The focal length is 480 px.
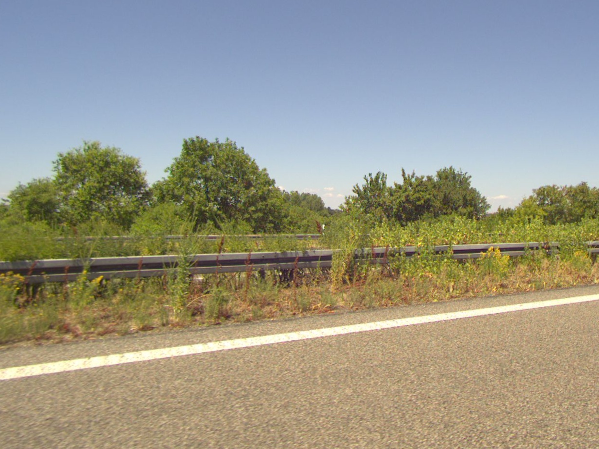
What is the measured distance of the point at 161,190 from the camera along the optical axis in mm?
34739

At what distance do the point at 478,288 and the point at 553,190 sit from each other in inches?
1785

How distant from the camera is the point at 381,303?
712 cm

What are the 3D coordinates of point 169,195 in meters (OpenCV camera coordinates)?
(-9.07, -1.98, 34.41)

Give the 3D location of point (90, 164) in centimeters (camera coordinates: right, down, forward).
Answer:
(-1398, -390, 3349)

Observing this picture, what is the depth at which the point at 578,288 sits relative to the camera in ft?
27.9

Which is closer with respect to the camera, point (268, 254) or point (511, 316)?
point (511, 316)

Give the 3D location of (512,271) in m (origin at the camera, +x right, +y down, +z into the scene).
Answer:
(4.45, 0.95, 9.64)

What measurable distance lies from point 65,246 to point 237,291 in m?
2.49

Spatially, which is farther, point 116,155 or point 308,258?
point 116,155

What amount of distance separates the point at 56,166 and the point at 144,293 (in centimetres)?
3158

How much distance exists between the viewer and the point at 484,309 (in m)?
6.82

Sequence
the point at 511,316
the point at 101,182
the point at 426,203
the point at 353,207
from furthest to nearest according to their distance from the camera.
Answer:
the point at 426,203
the point at 353,207
the point at 101,182
the point at 511,316

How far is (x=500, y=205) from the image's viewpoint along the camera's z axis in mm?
51315

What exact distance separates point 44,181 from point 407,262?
2835 centimetres

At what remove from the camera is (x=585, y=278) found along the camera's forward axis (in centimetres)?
1000

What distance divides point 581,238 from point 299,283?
762 cm

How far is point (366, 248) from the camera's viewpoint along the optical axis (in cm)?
838

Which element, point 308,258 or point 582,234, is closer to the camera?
point 308,258

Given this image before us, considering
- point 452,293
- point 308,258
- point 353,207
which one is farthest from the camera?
point 353,207

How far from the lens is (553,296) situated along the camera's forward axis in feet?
25.9

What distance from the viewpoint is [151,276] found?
7888 millimetres

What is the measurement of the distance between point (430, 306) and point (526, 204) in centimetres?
4484
